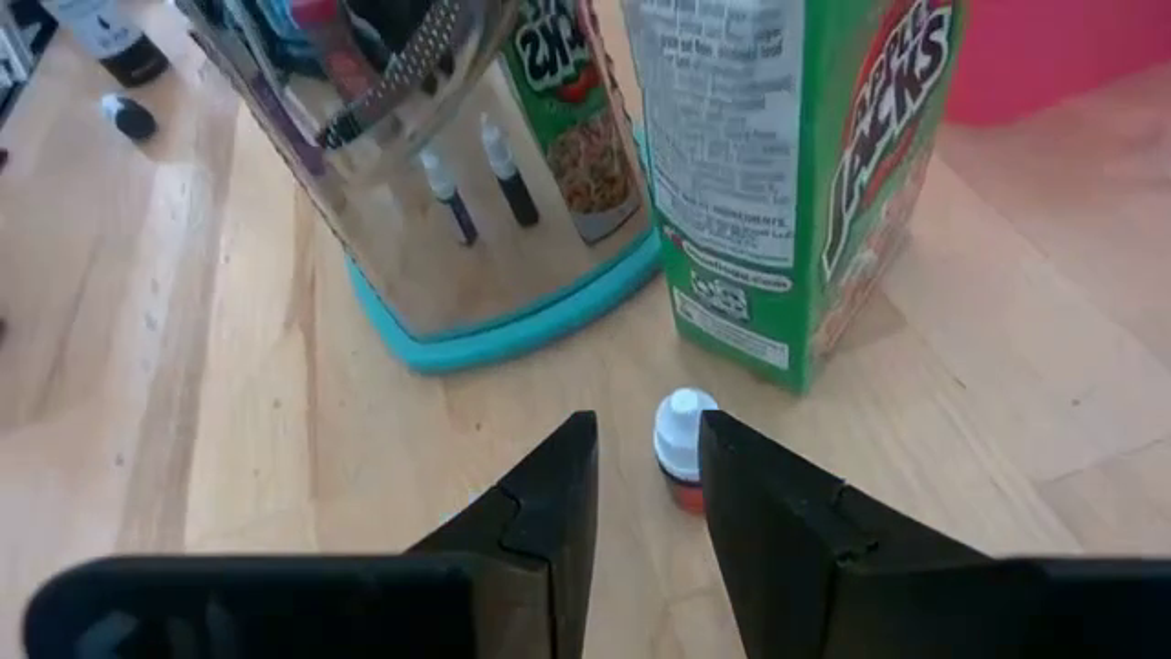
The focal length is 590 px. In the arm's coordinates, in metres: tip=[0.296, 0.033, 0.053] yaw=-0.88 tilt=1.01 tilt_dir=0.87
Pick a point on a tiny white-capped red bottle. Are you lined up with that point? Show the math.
Tiny white-capped red bottle: at (683, 449)
Going straight down, the gripper lands at: (688, 530)
Offset right in the image ≈ 0.004 m
Offset up in the image ≈ 0.007 m
Image right, in the arm's axes = (cos(yaw), sin(yaw)) = (cos(-0.88), sin(-0.88)) = (0.637, -0.771)
Image up, in the arm's axes = (-sin(yaw), cos(yaw)) = (0.771, 0.637)
Move = offset right × image right + offset up × image up = 0.004 × (0.637, -0.771) + 0.007 × (0.771, 0.637) = (0.008, 0.001) m
New position = tip + move = (0.296, 0.033) + (0.008, 0.001) = (0.304, 0.034) m
Distance to move = √(0.008² + 0.001²) = 0.008 m
Lined up (within 0.02 m)? 0.008 < 0.02, so yes
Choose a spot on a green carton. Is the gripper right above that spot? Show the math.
Green carton: at (807, 165)
Going straight down, the gripper lands at: (688, 530)
Offset right in the image ≈ 0.035 m
Offset up in the image ≈ 0.032 m
Image right, in the arm's axes = (cos(yaw), sin(yaw)) = (cos(-0.88), sin(-0.88)) = (0.637, -0.771)
Image up, in the arm's axes = (-sin(yaw), cos(yaw)) = (0.771, 0.637)
Move = offset right × image right + offset up × image up = 0.035 × (0.637, -0.771) + 0.032 × (0.771, 0.637) = (0.047, -0.007) m
New position = tip + move = (0.296, 0.033) + (0.047, -0.007) = (0.343, 0.026) m
Distance to move = √(0.047² + (-0.007)²) = 0.048 m
Lined up (within 0.02 m)? 0.048 ≥ 0.02, so no
